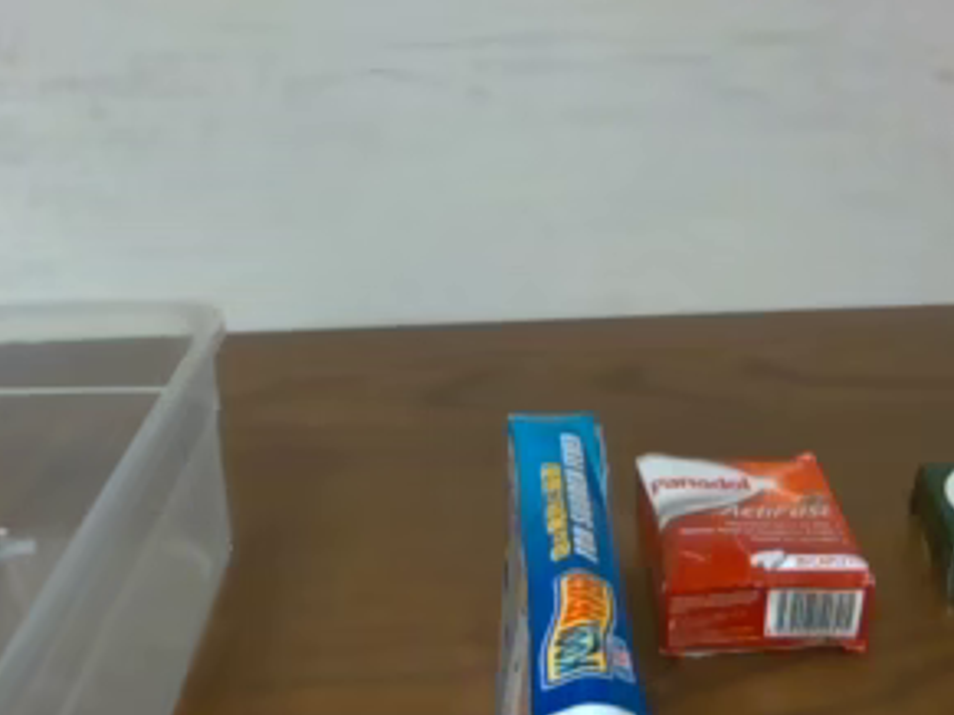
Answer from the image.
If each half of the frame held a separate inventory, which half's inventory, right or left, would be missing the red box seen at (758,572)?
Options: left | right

left

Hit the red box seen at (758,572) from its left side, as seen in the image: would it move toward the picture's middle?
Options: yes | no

no

